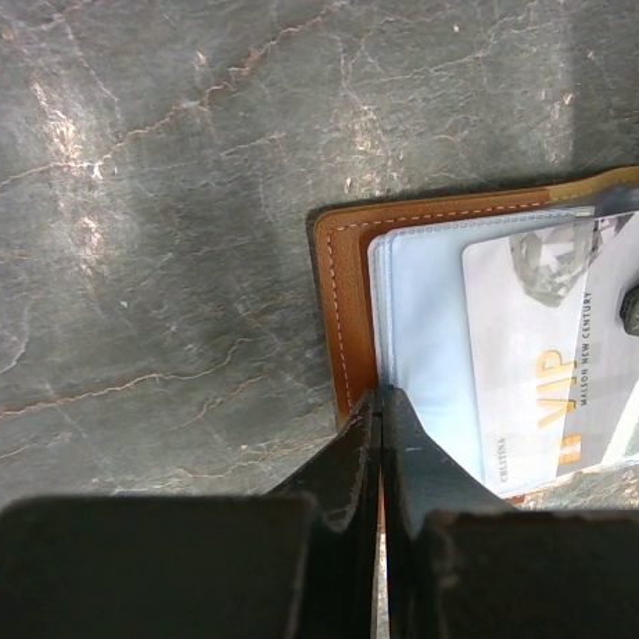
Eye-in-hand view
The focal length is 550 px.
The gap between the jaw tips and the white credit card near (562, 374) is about 5.3 cm.
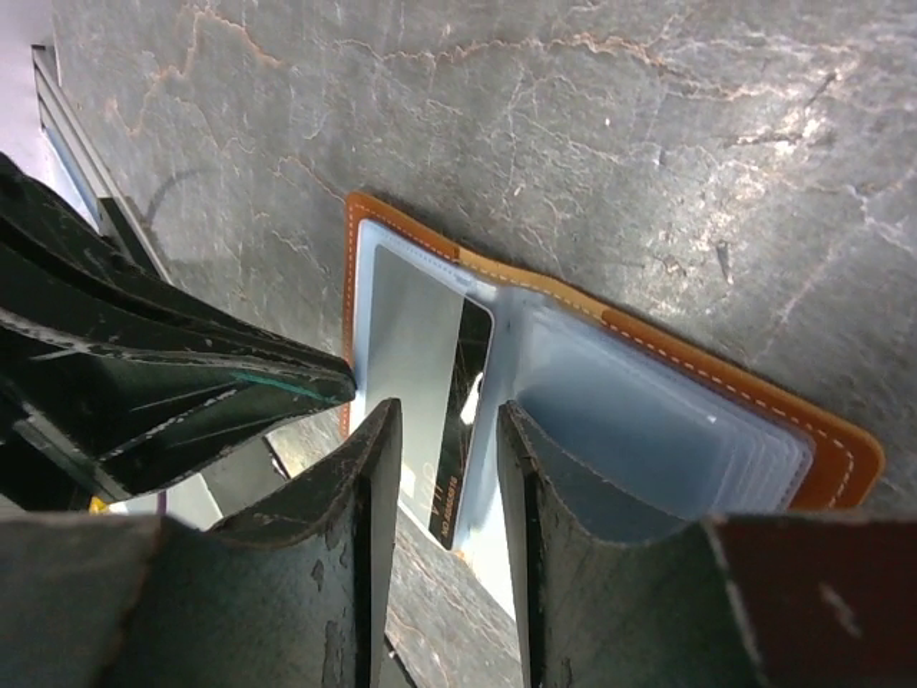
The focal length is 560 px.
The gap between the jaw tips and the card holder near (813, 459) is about 8.3 cm.
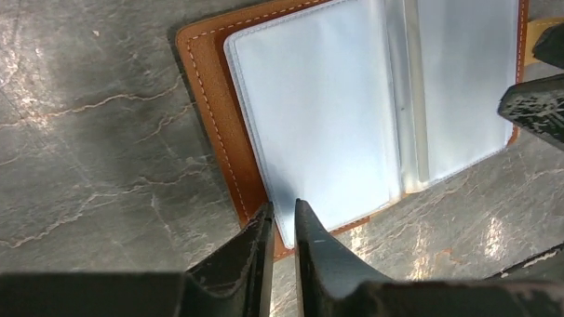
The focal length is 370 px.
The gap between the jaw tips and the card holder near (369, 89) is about 6.1 cm.
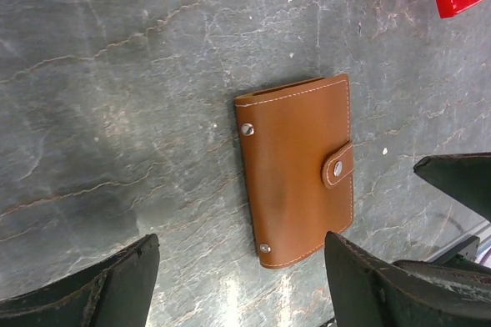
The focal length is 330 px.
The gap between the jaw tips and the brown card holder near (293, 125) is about 7.1 cm.
